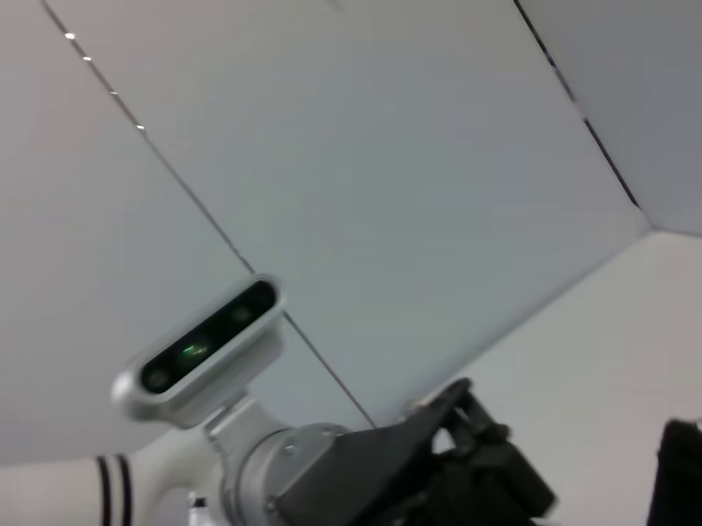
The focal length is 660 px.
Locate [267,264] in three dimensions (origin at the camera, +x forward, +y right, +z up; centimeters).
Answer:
(73.6, -10.2, 0.0)

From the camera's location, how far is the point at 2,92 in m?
0.662

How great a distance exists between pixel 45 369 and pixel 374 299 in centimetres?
36.1

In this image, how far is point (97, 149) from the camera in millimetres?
686

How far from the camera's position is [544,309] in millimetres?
774

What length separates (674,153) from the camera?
2.147ft

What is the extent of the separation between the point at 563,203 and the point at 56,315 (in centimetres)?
57.3

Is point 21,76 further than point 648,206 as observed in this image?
No

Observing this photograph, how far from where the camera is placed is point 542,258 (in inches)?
30.80

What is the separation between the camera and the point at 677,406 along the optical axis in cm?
51.3

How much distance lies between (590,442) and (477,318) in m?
0.265

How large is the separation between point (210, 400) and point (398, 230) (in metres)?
0.459

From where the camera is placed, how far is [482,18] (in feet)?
2.378

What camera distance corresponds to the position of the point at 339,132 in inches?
28.46

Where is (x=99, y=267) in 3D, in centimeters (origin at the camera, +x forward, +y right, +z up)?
(70.5, -27.3, -0.3)

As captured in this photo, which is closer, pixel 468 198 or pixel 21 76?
pixel 21 76

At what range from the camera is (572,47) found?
0.691 meters

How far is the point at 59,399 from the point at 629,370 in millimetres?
575

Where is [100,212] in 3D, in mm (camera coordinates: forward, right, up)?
(696, -269, 55)

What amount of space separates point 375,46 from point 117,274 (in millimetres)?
367
